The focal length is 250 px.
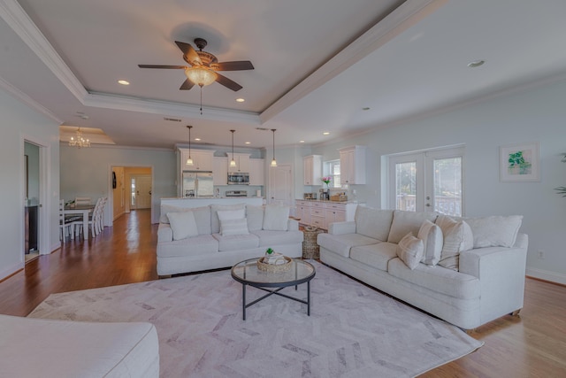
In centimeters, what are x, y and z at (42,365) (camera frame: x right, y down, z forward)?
(-95, 70, 99)

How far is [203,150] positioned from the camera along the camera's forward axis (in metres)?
8.03

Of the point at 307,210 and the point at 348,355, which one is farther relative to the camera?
the point at 307,210

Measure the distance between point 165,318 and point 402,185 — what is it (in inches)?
203

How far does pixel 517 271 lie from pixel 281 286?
7.64 feet

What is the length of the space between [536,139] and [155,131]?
7.32m

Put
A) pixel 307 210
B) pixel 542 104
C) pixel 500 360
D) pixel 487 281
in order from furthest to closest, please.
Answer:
pixel 307 210 → pixel 542 104 → pixel 487 281 → pixel 500 360

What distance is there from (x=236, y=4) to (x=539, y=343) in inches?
154

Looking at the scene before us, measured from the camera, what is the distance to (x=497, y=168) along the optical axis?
390 cm

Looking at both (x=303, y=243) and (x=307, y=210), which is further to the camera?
(x=307, y=210)

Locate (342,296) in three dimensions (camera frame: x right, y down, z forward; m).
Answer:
(0.70, 1.25, 2.93)

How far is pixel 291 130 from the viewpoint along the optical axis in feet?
20.2

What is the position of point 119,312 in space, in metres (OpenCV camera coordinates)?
(-1.67, 1.27, 2.56)

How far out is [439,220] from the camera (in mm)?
2889

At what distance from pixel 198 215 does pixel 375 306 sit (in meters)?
3.01

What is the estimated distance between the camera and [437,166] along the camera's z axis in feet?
16.2

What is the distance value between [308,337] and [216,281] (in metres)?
1.66

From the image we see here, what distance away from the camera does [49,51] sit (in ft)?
9.38

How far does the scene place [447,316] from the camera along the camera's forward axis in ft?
7.54

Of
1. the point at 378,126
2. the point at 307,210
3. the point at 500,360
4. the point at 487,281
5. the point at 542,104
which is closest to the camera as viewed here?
the point at 500,360

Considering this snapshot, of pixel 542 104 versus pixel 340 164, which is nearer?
pixel 542 104

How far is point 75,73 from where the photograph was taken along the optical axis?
3.54m

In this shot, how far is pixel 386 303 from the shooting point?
9.07ft
